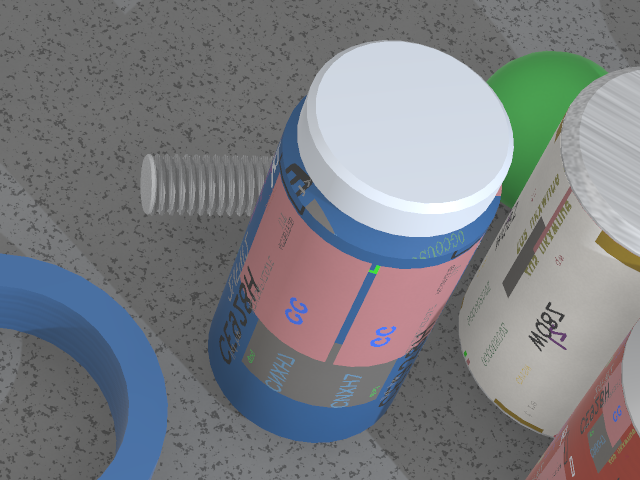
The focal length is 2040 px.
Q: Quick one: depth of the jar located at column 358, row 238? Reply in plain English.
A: It's 542 mm away.
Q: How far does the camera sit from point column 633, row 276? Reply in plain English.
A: Estimated at 579 mm.
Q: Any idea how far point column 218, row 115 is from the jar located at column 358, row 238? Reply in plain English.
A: It's about 168 mm.
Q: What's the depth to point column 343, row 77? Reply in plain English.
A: Estimated at 548 mm.
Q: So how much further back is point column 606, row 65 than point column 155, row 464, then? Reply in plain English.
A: Point column 606, row 65 is 163 mm farther back.
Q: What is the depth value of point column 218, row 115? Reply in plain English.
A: It's about 698 mm away.
